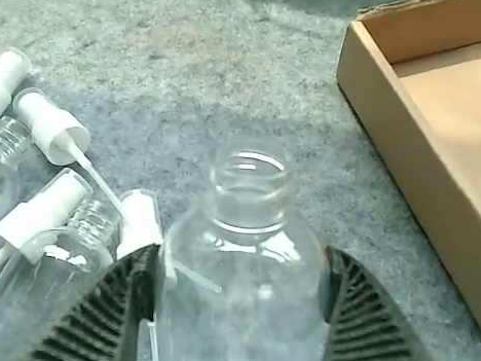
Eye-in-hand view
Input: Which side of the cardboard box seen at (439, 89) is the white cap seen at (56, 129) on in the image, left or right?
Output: Left.
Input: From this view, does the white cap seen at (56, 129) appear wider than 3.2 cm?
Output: No.
